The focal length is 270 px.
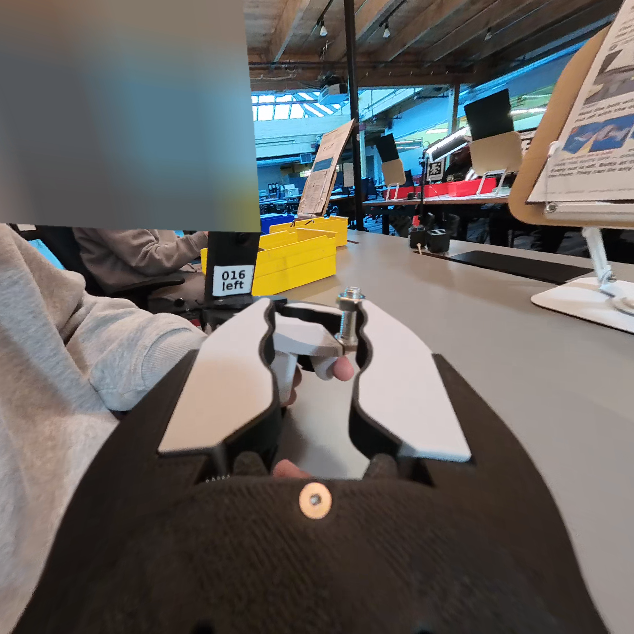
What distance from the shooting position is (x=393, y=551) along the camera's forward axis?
44 millimetres

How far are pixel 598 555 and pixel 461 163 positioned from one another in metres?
3.388

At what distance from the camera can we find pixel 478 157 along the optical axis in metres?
1.834

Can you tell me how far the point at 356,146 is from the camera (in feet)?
5.216

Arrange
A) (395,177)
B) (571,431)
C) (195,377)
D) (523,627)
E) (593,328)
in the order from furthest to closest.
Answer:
(395,177) > (593,328) > (571,431) > (195,377) > (523,627)

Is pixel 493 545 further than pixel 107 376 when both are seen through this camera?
No

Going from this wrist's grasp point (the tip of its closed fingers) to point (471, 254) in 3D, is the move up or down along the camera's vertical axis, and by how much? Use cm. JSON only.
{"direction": "up", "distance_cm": 15.1}

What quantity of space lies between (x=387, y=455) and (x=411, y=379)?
2.5 cm

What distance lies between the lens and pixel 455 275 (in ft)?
1.846

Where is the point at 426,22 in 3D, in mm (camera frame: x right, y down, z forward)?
(1872, -5036, 4550)

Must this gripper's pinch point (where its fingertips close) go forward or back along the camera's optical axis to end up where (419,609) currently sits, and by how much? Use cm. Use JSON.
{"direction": "back", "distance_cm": 10.7}

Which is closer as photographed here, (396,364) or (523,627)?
(523,627)

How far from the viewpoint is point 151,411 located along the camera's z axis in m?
0.071

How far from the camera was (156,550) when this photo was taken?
0.144 ft

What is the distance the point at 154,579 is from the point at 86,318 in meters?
0.360

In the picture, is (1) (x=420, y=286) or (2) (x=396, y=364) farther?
(1) (x=420, y=286)

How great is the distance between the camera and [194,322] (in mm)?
942

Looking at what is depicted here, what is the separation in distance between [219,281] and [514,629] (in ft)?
0.847

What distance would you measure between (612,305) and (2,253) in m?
0.687

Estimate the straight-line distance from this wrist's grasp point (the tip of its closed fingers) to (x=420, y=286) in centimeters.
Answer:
44.2

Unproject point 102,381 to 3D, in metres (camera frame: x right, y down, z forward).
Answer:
(-0.225, 0.068, 0.280)

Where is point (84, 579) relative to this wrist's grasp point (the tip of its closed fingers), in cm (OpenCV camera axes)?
(-3.8, 5.0, -10.2)

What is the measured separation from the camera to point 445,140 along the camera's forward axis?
1.981m

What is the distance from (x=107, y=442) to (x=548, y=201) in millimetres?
488

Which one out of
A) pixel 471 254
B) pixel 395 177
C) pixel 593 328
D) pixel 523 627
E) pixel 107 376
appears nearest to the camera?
pixel 523 627

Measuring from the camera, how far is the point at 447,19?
480.7 centimetres

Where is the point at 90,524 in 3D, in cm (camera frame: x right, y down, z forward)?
(-4.2, 3.9, 5.0)
